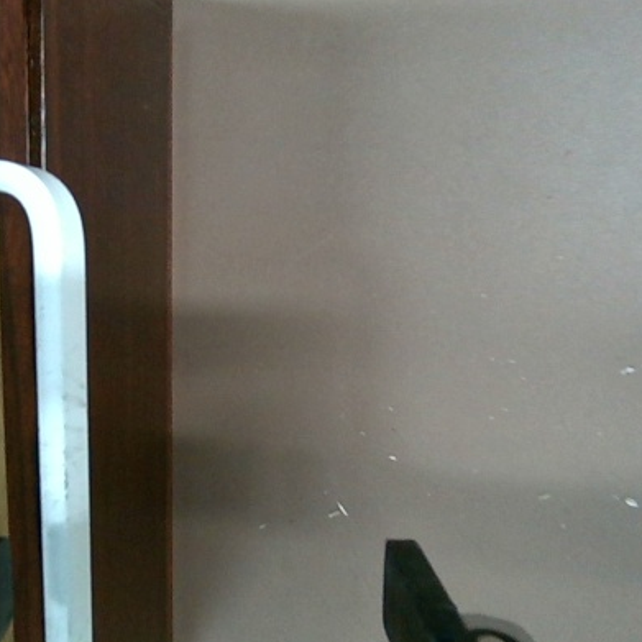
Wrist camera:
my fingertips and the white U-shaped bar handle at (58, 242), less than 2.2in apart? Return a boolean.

false

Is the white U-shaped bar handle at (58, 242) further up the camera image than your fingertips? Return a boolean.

true

